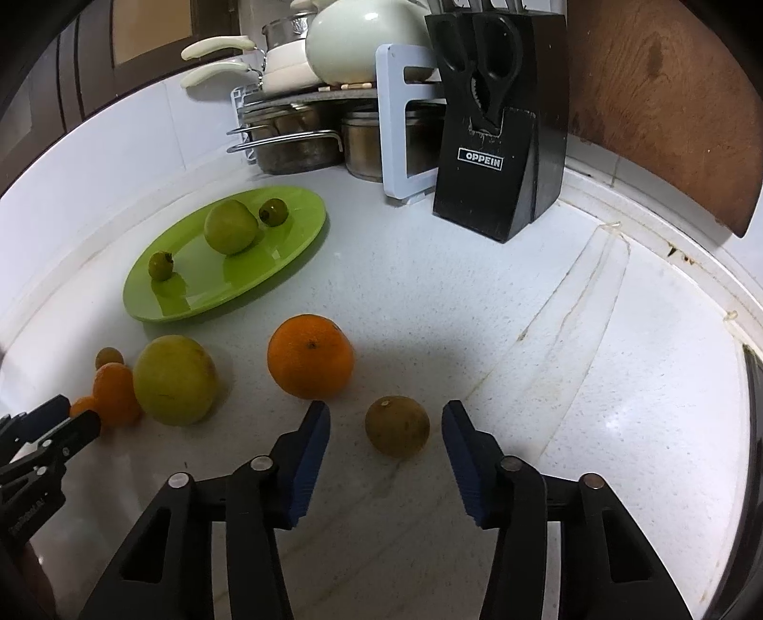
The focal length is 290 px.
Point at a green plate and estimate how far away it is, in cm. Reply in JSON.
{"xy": [208, 278], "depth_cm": 21.7}
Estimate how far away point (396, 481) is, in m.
0.118
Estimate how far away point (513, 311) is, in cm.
18.3
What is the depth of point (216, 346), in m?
0.174
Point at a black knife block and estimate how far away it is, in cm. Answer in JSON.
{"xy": [486, 106], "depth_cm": 16.9}
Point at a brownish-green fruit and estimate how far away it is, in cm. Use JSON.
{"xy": [396, 420], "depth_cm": 11.4}
